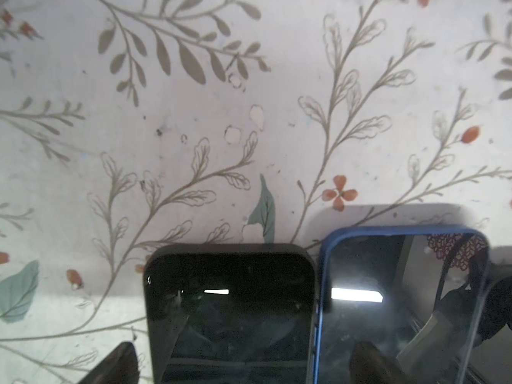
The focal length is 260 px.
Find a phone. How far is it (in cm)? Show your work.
Position in the image: (232, 298)
Edges: (150, 343), (313, 343)
Apparent span = 313 - 150 = 163 px
Actual span ~ 7.3 cm
Distance from the camera = focal length * actual span / apparent span = 260 * 7.3 / 163 = 11.6 cm
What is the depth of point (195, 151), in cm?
9.9
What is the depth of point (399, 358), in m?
0.121
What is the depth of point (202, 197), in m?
0.103
